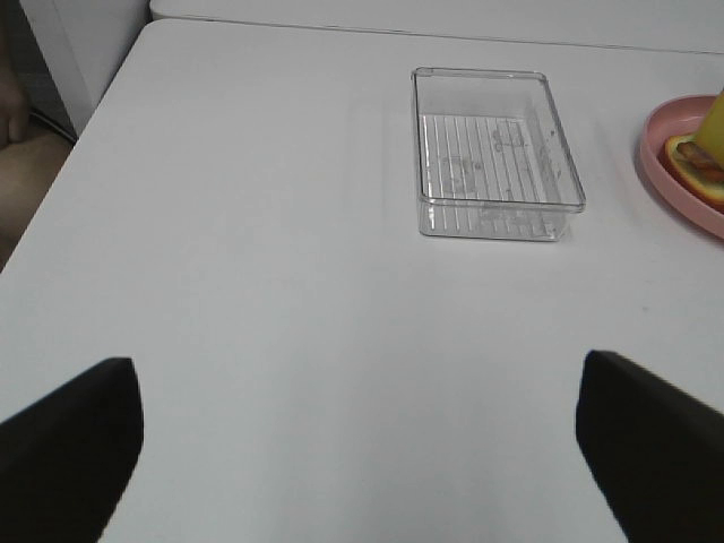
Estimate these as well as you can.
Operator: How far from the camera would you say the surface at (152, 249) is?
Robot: From the viewpoint of this photo, the surface at (152, 249) is 45.4 centimeters away.
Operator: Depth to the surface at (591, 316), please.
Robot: The estimated depth of the surface at (591, 316) from the camera is 43.5 centimeters.
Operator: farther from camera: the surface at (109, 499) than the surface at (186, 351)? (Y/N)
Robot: N.
